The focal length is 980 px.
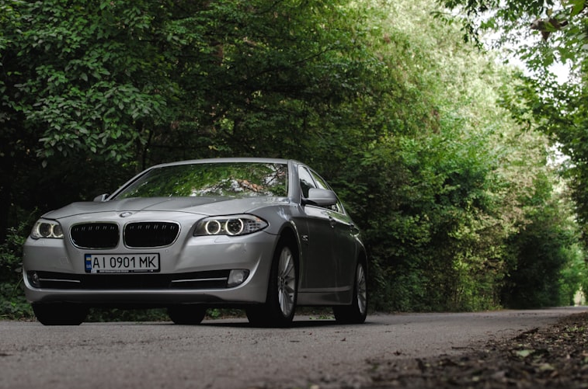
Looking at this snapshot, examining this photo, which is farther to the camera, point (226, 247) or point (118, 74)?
point (118, 74)

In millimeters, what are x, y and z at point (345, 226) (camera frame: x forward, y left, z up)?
(11099, -577, -359)

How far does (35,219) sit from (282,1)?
631 cm

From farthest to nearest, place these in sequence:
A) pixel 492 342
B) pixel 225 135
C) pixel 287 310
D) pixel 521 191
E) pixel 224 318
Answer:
pixel 521 191
pixel 225 135
pixel 224 318
pixel 287 310
pixel 492 342

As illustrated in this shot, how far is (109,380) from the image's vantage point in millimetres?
4557

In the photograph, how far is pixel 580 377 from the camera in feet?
15.3

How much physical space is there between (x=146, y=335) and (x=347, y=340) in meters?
1.53

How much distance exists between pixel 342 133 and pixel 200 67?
315cm

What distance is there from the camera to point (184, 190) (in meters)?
9.64

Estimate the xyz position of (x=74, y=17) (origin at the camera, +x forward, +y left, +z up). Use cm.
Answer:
(1458, 327, 264)

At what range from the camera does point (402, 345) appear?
702cm

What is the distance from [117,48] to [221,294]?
7.13 metres

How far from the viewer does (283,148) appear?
60.6 feet

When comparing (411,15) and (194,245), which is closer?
(194,245)

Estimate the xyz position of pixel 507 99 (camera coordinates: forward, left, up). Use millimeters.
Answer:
(23807, -5122, 2273)

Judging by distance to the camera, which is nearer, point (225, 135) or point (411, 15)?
point (225, 135)

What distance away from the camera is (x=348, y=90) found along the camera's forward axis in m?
19.0

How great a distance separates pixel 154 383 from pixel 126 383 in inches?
5.1

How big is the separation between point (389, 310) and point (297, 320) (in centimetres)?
1171

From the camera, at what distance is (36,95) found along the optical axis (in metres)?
14.6

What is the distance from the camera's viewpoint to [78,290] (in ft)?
28.5

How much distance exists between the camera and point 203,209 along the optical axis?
866cm

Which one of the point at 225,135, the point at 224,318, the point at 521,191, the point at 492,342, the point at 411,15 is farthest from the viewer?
the point at 521,191
